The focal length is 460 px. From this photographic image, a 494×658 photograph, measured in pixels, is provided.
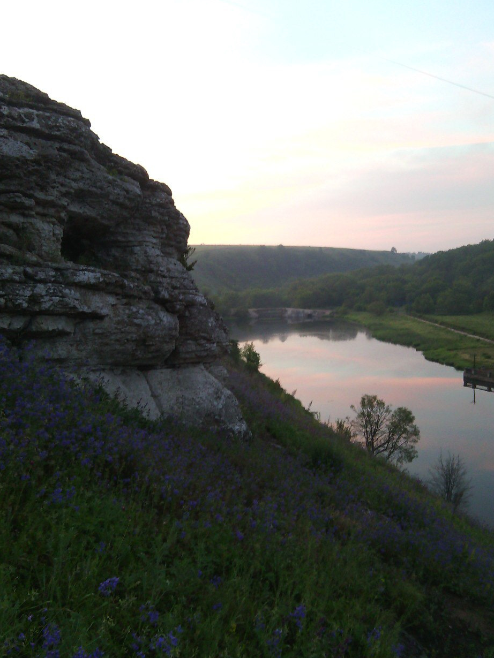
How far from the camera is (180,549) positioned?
3.09 metres

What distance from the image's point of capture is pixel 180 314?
22.8 ft

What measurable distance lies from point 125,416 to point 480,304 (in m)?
79.9

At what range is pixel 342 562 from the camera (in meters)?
3.84

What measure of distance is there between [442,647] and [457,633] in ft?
0.99

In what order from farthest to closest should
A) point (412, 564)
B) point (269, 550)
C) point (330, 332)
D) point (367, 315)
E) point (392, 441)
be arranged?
point (367, 315) > point (330, 332) > point (392, 441) > point (412, 564) > point (269, 550)

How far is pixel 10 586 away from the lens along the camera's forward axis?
223 centimetres

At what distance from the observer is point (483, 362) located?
1569 inches

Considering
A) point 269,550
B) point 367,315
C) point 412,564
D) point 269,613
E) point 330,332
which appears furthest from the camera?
point 367,315

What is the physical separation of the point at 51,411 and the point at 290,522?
2.26 m

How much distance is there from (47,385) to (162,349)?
220 centimetres

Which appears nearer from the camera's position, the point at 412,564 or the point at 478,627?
the point at 478,627

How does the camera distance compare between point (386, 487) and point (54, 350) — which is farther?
point (386, 487)

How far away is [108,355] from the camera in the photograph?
5.62 metres

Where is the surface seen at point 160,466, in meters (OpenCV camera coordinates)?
(-0.75, 1.20, 4.04)

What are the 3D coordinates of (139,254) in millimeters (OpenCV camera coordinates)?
(-1567, -1087, 6787)

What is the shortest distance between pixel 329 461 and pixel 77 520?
507cm

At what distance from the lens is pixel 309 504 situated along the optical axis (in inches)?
195

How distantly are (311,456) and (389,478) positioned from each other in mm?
2205

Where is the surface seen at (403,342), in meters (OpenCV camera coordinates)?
(17.63, 1.57, 52.39)

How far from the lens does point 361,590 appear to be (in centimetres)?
364

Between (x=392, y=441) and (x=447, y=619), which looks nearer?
(x=447, y=619)

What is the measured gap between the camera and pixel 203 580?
9.69 ft
